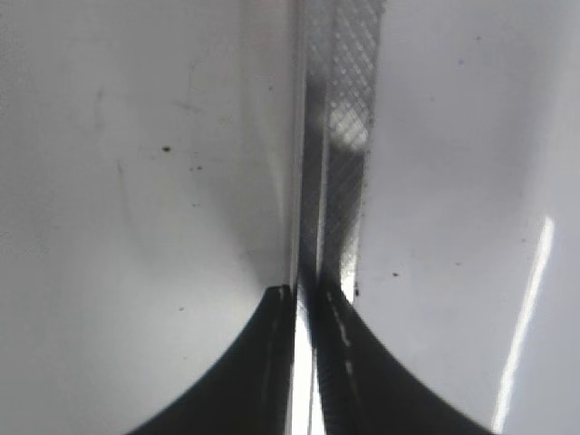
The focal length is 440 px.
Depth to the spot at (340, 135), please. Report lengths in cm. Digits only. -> 10.3
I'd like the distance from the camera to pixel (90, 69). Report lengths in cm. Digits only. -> 9.7
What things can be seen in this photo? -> A long shiny strip, two dark gripper tips at the bottom, and a pale surface with small dark specks.
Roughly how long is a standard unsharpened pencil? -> About 19 centimetres
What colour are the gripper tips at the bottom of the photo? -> Black
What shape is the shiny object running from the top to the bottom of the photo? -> A long, thin, straight strip
